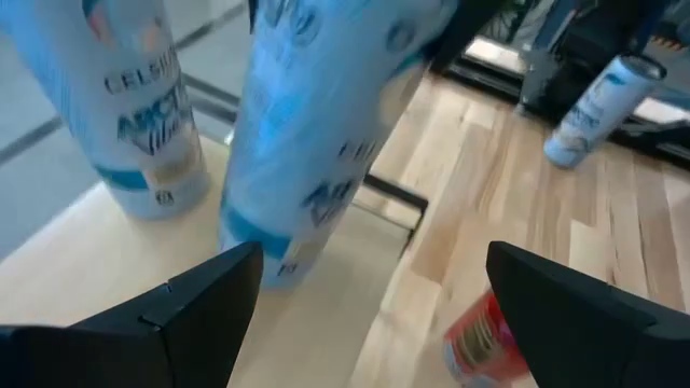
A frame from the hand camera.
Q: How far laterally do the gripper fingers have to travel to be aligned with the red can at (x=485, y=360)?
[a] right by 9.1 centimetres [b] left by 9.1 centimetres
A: [a] right by 9.1 centimetres
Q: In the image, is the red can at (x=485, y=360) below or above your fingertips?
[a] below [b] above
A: [a] below
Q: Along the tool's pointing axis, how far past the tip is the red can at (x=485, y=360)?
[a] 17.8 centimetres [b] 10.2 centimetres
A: [b] 10.2 centimetres
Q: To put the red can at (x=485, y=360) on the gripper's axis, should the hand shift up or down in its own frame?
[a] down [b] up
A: [a] down
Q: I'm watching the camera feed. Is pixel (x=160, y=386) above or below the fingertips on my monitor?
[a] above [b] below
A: [b] below
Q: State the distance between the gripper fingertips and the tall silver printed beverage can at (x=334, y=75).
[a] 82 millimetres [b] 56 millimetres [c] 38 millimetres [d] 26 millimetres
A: [b] 56 millimetres
